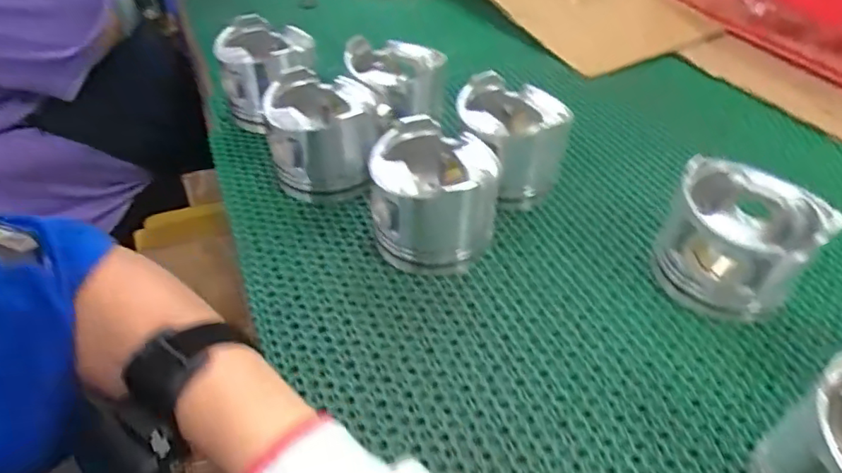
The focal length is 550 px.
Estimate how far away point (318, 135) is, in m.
0.527
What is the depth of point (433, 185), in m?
0.458
